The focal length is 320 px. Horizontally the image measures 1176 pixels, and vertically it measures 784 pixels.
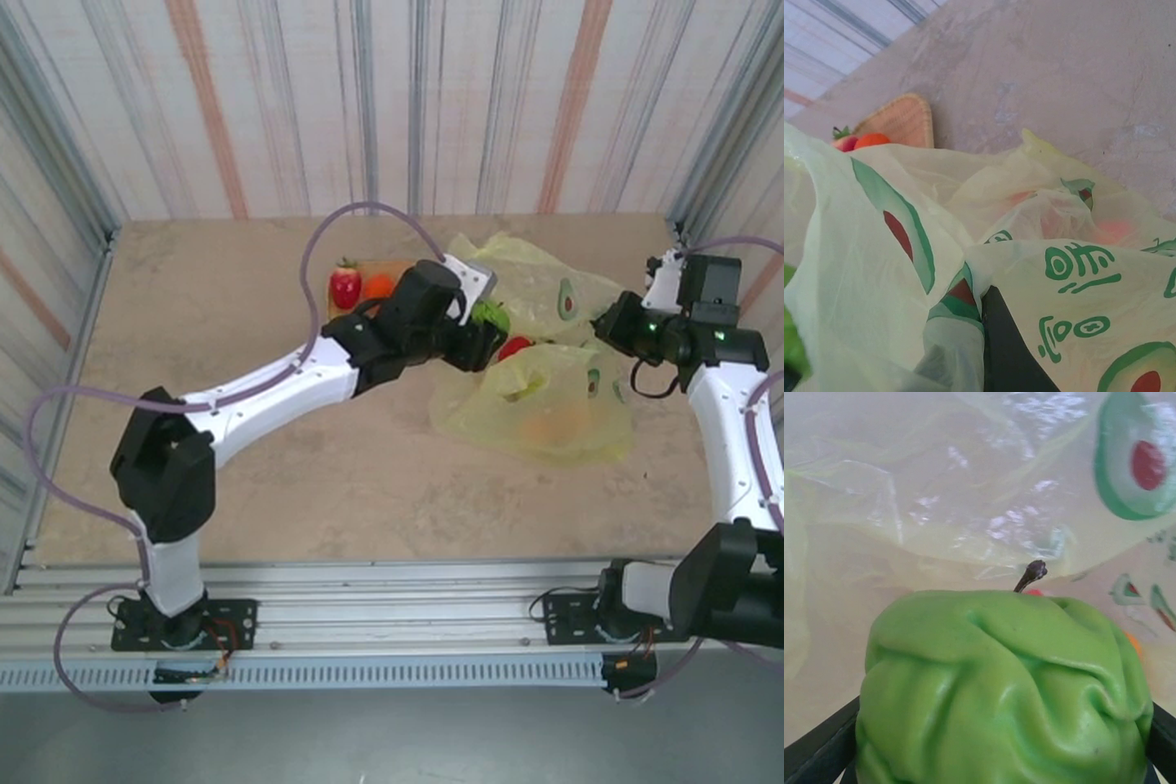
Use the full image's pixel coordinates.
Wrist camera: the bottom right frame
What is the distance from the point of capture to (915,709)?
0.219 ft

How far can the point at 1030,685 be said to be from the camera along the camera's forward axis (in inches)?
2.55

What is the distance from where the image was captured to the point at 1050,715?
6.4 cm

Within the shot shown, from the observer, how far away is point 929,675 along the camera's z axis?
6.8 centimetres

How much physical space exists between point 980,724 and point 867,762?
34 mm

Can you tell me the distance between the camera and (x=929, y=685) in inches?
2.66

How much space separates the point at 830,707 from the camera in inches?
10.61

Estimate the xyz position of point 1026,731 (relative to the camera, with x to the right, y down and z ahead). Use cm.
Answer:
(0.9, 2.8, 6.2)

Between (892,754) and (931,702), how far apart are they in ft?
0.047

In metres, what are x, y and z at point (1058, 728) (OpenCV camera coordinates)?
(0.015, 0.028, 0.062)

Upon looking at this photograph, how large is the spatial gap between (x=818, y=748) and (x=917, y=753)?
24mm

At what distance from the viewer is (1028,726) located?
2.43 inches

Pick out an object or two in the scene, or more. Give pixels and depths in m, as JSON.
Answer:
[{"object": "green fruit", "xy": [1002, 689], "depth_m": 0.063}]

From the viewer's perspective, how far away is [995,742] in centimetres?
5.9
